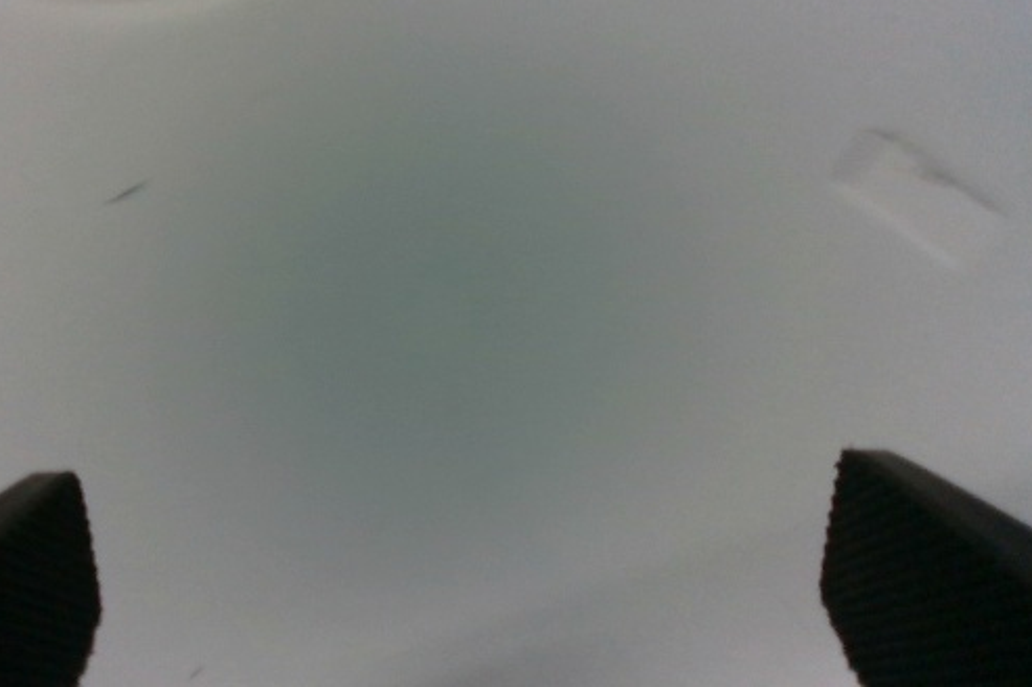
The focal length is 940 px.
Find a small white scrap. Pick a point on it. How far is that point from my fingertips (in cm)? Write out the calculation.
Where the fingertips would meet: at (469, 570), depth ≈ 11.9 cm
Small white scrap: at (913, 197), depth ≈ 31.5 cm
Forward = object depth - fingertip depth = 31.5 - 11.9 = 19.6 cm
Right of the fingertips ≈ 15.9 cm
Down from the fingertips ≈ -7.1 cm
Distance = √(forward² + right² + down²) = √(19.6² + 15.9² + (-7.1)²) = 26.2 cm
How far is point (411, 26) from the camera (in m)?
0.328
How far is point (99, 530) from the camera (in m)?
0.319
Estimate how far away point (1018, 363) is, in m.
0.312
